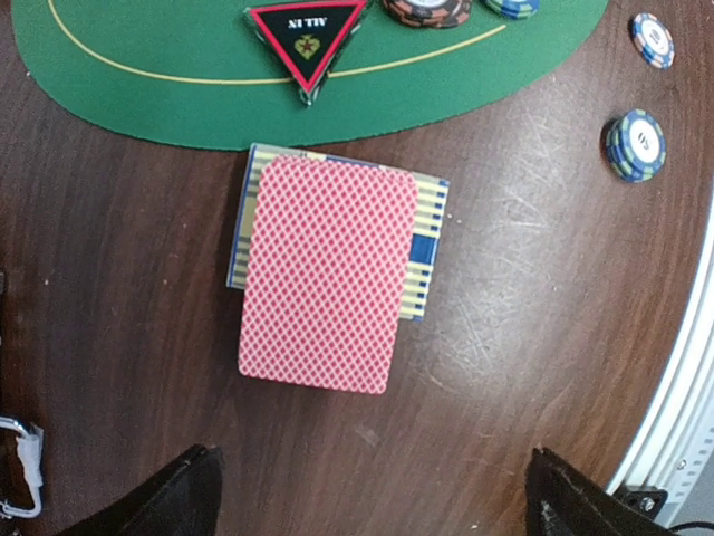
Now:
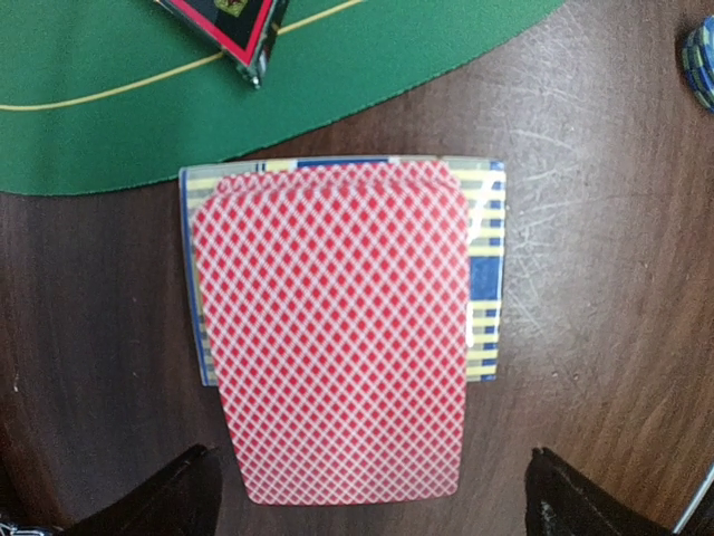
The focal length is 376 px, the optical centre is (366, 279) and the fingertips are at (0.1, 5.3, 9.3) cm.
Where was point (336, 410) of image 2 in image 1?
[311, 311]
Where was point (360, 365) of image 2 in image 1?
[333, 283]
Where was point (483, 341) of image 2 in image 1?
[417, 291]
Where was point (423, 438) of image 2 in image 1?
[362, 344]
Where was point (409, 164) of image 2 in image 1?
[391, 172]
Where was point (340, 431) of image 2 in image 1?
[311, 327]
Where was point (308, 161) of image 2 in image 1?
[333, 157]
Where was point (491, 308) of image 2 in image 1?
[425, 270]
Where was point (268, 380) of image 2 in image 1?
[274, 282]
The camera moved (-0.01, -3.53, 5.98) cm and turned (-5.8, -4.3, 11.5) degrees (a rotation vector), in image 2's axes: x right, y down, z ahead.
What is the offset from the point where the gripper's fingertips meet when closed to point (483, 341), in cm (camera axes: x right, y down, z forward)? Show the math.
In image 1: (417, 291)
Lens distortion: small
With the camera's turn undone = (417, 291) rotated by (5.8, 4.3, -11.5) degrees = (444, 240)
Disparity in y = 240 - 341 = -101 px
Pixels from centre = 240 - 279 = -39 px
Depth = (focal length × move down - pixels from centre × move ahead) / disparity = (376 × (-3.53) - (-39) × 5.98) / (-101) = (-1327.28 - (-233.22)) / (-101) = -1094.06 / (-101) = 10.8 cm
Right of the camera = (x - centre x) × depth / focal length = (483 - 366) × 10.8 / 376 = 3.4 cm
Down from the camera = (y - centre y) × depth / focal length = (341 - 279) × 10.8 / 376 = 1.8 cm
From the fingertips = (right, down, depth) - fingertips = (3.4, 1.8, 10.8) - (0.1, 5.3, 9.3) = (3.3, -3.5, 1.5) cm
If I closed now, would that point be between the fingertips? no
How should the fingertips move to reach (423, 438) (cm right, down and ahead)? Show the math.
In image 1: (362, 344)
Lens distortion: too large to triangulate
Depth ≈ 9.4 cm
Right of the camera ≈ 1.5 cm
Down from the camera ≈ 4.3 cm
From the fingertips = (right, down, depth) - fingertips = (1.5, 4.3, 9.4) - (0.1, 5.3, 9.3) = (1.4, -1.0, 0.1) cm
If I closed now, would that point be between the fingertips? maybe
